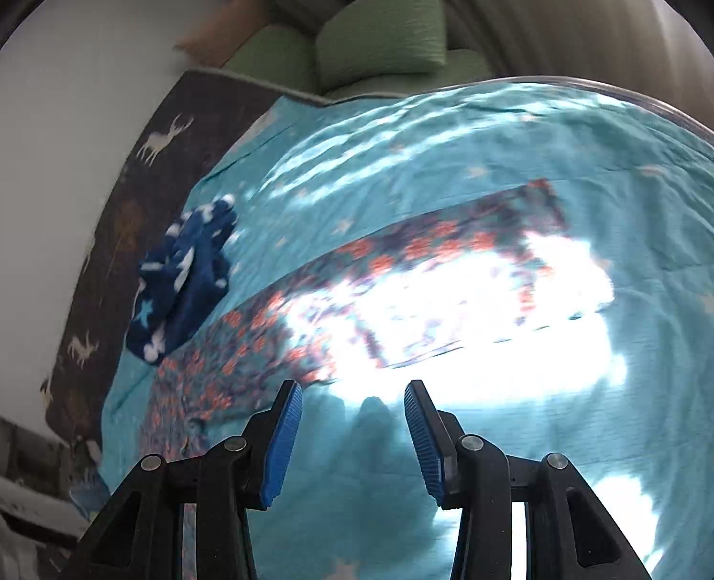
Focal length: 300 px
What is the depth value of the navy fleece garment @ x=184, y=282? Tell me briefly.
Estimated at 34.9 centimetres.
which is nearer, point x=551, y=261 or point x=230, y=306
Answer in a sentence.
Point x=551, y=261 is nearer the lens.
Check which of point x=148, y=351 and point x=171, y=148 is farther from the camera. Answer in a sentence.
Point x=171, y=148 is further.
How far does point x=438, y=132 lie from the point of view of this shot? Tell me briefly.
Roughly 27.9 centimetres.
Work out how far point x=543, y=339 is from the camera's viewpoint. Tell me briefly.
About 12.8 centimetres from the camera.
distance from point x=438, y=132 to the navy fleece garment @ x=184, y=282? Tell me briefly.
~36.2 centimetres
